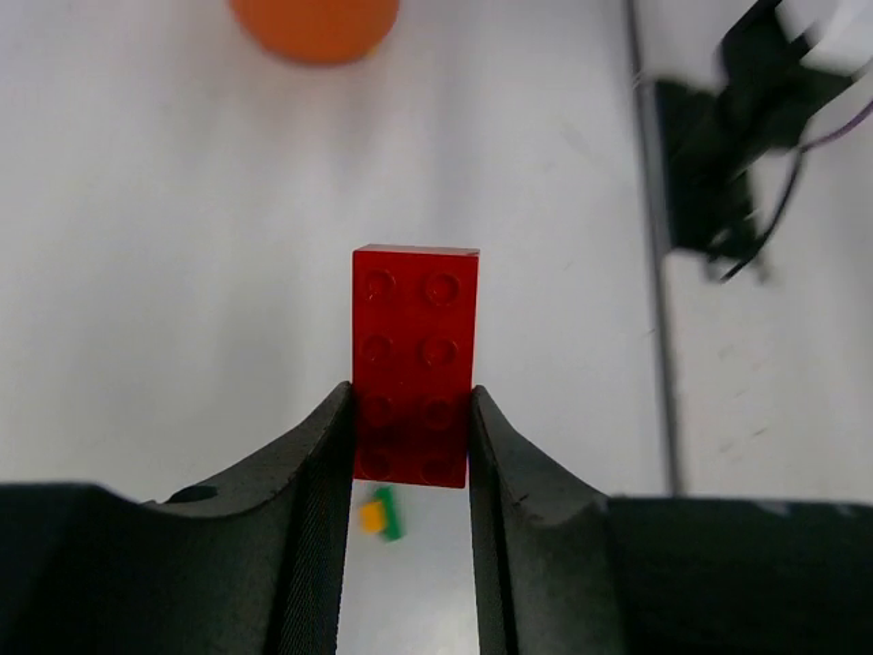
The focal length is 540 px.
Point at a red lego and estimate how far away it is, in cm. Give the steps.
Location: (413, 306)
Opposite edges: (407, 481), (416, 247)
Span in pixels = √((416 − 407)² + (481 − 247)²) = 234 px
Actual span ≈ 6.2 cm
Distance = focal length × actual span ÷ span in pixels = 540 × 6.2 ÷ 234 = 14.3 cm
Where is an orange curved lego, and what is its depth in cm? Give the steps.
Location: (307, 30)
Opposite edges: (251, 32), (388, 32)
Span in pixels = 388 − 251 = 137 px
Actual span ≈ 10.7 cm
Distance = focal length × actual span ÷ span in pixels = 540 × 10.7 ÷ 137 = 42.2 cm
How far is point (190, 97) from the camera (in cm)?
41.0
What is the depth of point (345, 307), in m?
0.38
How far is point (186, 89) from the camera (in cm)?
41.2
